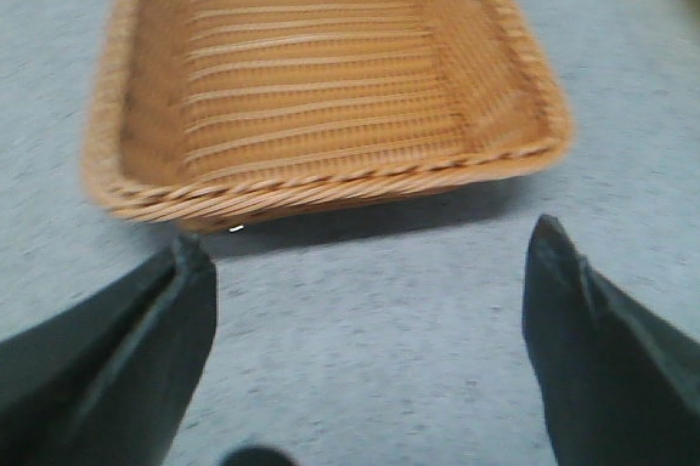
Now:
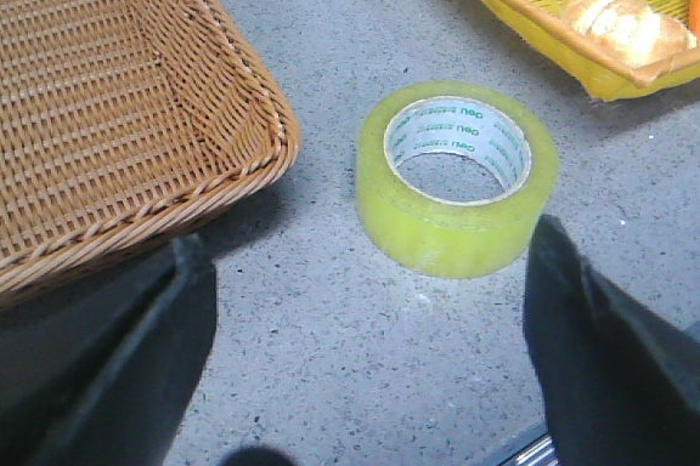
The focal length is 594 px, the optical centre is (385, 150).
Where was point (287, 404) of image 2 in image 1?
[501, 379]
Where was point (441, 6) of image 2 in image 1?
out of view
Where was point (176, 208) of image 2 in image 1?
[452, 170]
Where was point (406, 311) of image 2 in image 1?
hidden
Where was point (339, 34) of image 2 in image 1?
[596, 43]
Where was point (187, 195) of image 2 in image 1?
[462, 162]
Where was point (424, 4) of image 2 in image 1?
[690, 30]
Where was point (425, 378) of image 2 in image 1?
hidden
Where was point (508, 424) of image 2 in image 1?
out of view
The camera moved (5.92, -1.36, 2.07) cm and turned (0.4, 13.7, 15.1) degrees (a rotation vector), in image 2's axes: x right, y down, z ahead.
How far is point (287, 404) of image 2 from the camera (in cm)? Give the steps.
Same point in image 1: (501, 379)
Lens distortion: small
Corrected for the turn = (501, 379) rotated by (-0.4, -13.7, -15.1) degrees = (414, 358)
Shift in x = 414 - 287 = 127 px
Pixels from centre = 414 - 385 = 29 px
Depth = (focal length × move right - pixels from centre × move ahead) / shift = (594 × 5.92 - 29 × 2.07) / 127 = (3516.48 - 60.03) / 127 = 3456.45 / 127 = 27.2 cm
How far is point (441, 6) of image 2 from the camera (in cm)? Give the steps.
Same point in image 1: out of view, so can't triangulate
Estimated depth ≈ 49.8 cm
